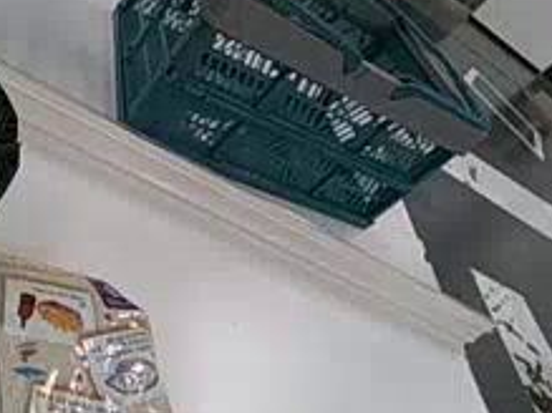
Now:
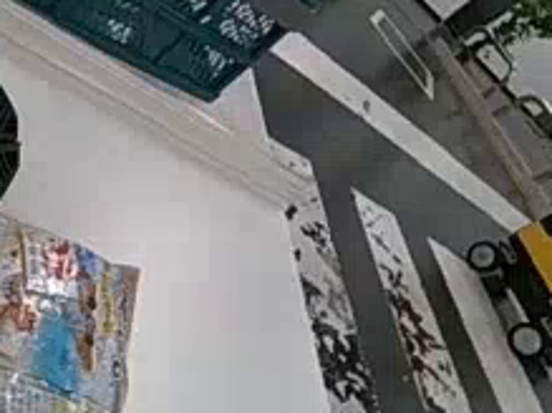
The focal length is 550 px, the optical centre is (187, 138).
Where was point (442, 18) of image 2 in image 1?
[540, 70]
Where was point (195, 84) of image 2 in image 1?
[349, 212]
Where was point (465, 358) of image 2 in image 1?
out of view
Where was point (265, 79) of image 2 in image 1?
hidden
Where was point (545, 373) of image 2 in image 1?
out of view
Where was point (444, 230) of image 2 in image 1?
out of view
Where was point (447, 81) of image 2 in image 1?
out of view
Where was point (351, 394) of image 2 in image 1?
out of view
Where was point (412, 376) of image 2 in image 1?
out of view
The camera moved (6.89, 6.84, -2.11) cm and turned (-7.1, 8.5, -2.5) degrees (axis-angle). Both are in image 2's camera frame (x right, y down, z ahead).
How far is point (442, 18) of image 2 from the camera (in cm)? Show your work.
In image 1: (540, 70)
Lens distortion: small
Corrected for the turn = (540, 70) rotated by (7.1, -8.5, 2.5) degrees = (444, 21)
Disparity in y = 21 - 18 = 3 px, too small to triangulate
Depth ≈ 960.5 cm
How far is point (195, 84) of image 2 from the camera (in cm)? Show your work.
In image 1: (349, 212)
Lens distortion: small
Corrected for the turn = (349, 212) rotated by (7.1, -8.5, 2.5) degrees = (261, 147)
Disparity in x = 261 - 195 = 66 px
Pixels from centre = 261 - 187 = 74 px
Depth = (focal length × move right - pixels from centre × move ahead) / disparity = (550 × 6.89 - 74 × (-2.11)) / 66 = (3789.5 - (-156.14)) / 66 = 3945.64 / 66 = 59.8 cm
